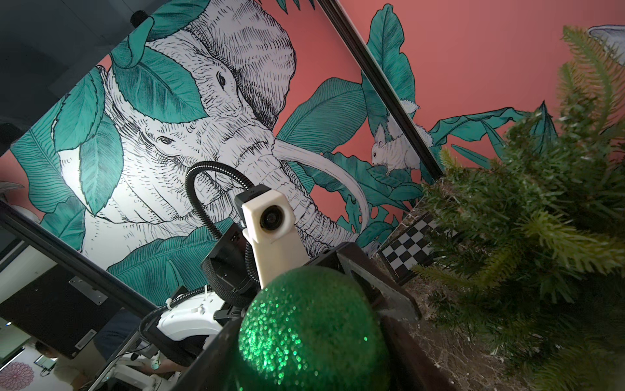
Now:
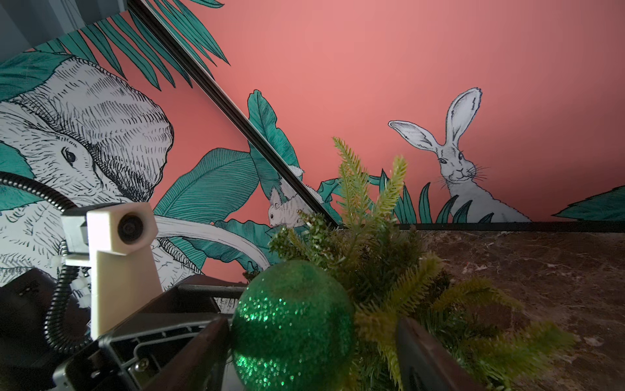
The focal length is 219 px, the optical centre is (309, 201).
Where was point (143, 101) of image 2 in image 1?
[273, 26]
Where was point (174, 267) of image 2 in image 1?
[290, 188]
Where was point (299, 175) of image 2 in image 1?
[411, 112]
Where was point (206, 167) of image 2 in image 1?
[320, 97]
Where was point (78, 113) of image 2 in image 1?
[226, 39]
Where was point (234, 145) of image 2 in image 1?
[347, 75]
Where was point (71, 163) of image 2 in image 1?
[222, 86]
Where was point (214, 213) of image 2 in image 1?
[324, 144]
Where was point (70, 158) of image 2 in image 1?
[221, 82]
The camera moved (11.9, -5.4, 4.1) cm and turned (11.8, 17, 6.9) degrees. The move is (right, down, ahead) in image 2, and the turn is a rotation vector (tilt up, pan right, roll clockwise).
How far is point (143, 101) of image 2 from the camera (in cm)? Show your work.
Same point in image 1: (273, 26)
Lens distortion: small, but non-square pixels can throw off triangulation
Depth ≈ 61.6 cm
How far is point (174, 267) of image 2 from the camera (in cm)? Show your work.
Same point in image 1: (290, 188)
Lens distortion: small
Without the rotation = (290, 188) rotated by (-11.8, -17, -6.9) degrees = (221, 241)
Shift in x = 221 - 174 = 47 px
Pixels from centre = 221 - 309 = -88 px
Depth = (focal length × move right - pixels from centre × move ahead) / shift = (219 × 11.9 - (-88) × 4.1) / 47 = (2606.1 - (-360.8)) / 47 = 2966.9 / 47 = 63.1 cm
